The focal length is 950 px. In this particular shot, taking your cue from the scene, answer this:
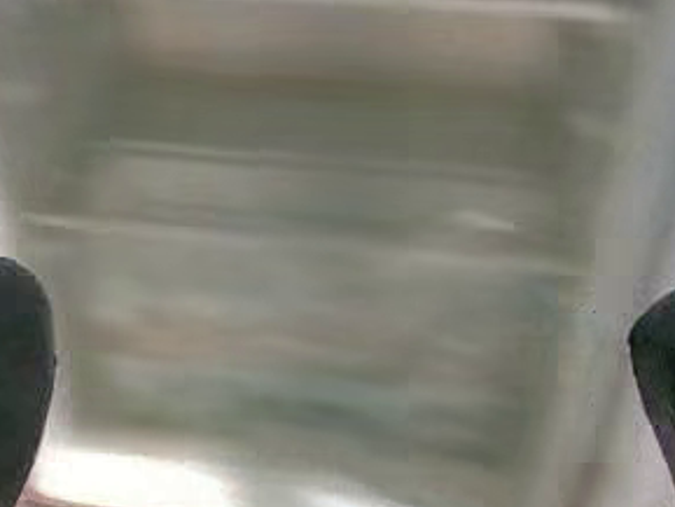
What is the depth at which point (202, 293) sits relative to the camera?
716mm

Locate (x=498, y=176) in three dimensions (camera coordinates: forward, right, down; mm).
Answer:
(784, 129, -62)

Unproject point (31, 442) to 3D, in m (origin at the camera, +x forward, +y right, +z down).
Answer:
(0.098, -0.033, 0.020)

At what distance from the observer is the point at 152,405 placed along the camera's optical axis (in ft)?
2.569

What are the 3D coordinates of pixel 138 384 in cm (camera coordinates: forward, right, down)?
(77.1, -16.6, 10.9)

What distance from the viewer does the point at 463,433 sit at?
78.0cm

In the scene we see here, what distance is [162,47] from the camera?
2.757 ft

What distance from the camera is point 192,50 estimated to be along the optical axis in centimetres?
84.0

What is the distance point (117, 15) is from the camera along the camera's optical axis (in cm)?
77.8

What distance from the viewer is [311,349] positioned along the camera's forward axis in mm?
750

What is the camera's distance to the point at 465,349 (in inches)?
28.95

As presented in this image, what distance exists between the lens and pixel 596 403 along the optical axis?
1.885 feet
